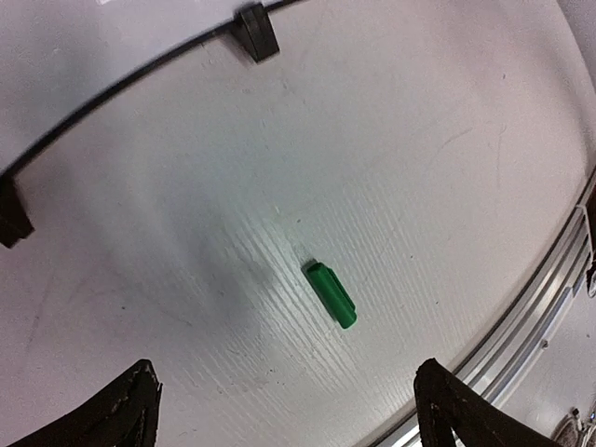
Estimate the left/right move needed to align the gripper with the green-capped marker. Answer: 26 mm to the right.
How far should the end effector advance along its axis to be level with the green-capped marker? Answer: 76 mm.
